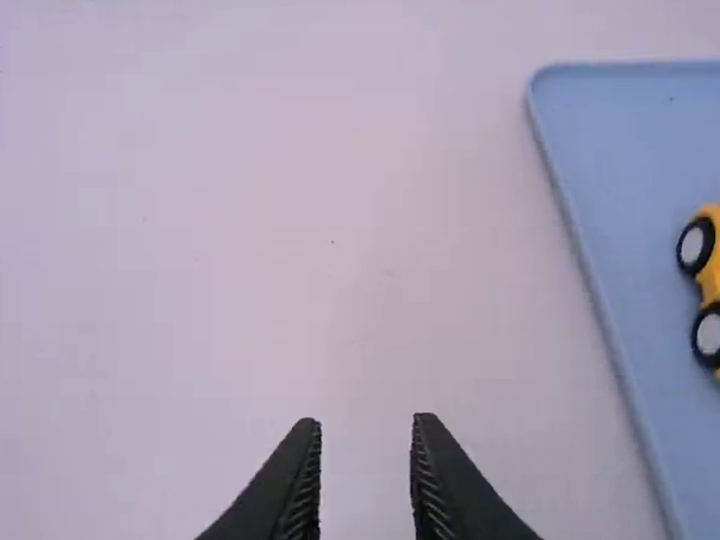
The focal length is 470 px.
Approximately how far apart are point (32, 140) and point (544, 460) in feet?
1.145

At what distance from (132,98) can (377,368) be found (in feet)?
0.852

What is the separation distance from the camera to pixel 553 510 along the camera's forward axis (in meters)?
0.178

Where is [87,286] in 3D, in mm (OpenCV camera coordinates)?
(-139, 8, 239)

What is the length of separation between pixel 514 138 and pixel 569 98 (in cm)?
5.7

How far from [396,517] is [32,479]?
147 millimetres

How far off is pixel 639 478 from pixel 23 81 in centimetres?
44.6

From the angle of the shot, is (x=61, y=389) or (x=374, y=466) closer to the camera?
(x=374, y=466)

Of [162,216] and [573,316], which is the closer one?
[573,316]

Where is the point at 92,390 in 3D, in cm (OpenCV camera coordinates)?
(-12.0, 5.4, 20.9)

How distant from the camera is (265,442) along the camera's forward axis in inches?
7.67

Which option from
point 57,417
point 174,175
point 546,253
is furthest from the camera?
point 174,175

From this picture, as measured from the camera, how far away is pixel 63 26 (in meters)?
0.381

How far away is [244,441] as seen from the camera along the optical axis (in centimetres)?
19.5

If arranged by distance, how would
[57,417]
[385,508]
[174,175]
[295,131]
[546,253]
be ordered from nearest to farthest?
[385,508] < [57,417] < [546,253] < [174,175] < [295,131]

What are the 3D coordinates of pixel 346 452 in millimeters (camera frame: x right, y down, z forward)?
(-6, 75, 192)

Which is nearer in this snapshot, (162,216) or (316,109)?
(162,216)

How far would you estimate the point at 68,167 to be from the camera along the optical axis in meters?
0.288

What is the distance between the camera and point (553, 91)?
1.037 ft

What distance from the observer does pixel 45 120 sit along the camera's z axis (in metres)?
0.314

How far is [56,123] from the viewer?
0.312 m

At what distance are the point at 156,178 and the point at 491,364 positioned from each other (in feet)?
0.715

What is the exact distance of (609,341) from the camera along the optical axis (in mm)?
215
